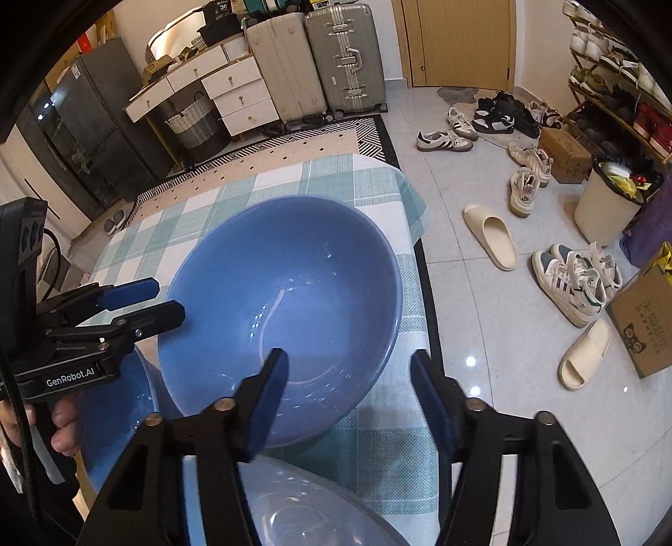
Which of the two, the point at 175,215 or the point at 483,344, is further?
the point at 483,344

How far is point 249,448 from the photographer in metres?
0.063

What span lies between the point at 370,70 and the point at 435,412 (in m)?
1.627

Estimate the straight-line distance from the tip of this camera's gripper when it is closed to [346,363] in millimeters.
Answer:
52

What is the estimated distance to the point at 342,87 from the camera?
3.823ft

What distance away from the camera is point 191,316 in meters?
0.179

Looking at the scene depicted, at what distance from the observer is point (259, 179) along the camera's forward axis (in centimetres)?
36.3

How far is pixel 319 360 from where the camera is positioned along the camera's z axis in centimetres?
19.2

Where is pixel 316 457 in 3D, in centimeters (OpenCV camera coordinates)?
(-2.6, 13.8, 17.8)

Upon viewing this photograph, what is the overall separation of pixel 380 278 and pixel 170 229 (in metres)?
0.409

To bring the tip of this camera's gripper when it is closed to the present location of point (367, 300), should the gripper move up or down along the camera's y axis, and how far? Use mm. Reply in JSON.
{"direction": "up", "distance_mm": 29}

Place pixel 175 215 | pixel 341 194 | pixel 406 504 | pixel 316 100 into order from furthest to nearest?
pixel 316 100 > pixel 175 215 > pixel 341 194 > pixel 406 504

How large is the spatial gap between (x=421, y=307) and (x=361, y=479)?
15.8 centimetres

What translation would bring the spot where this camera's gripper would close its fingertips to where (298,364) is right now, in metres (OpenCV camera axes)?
(-0.040, 0.022, 0.065)

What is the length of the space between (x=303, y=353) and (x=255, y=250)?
0.096 metres

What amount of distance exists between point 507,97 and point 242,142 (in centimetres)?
185.1

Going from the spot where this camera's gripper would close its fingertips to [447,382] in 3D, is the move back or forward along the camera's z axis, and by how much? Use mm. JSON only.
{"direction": "back", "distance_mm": 41}

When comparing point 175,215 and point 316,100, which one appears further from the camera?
point 316,100

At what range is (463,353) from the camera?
630mm

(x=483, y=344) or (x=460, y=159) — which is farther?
(x=460, y=159)

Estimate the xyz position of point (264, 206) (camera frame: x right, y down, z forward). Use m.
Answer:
(-0.069, -0.070, 0.196)

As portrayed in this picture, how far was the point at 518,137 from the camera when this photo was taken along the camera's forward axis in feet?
3.326

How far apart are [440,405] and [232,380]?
0.160 m

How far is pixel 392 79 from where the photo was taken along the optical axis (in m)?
1.485

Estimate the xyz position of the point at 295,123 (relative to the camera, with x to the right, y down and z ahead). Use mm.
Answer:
(-344, -1084, 1385)

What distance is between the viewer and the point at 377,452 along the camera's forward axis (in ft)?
0.566

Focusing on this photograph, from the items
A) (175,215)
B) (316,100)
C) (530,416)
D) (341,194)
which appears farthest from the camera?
(316,100)
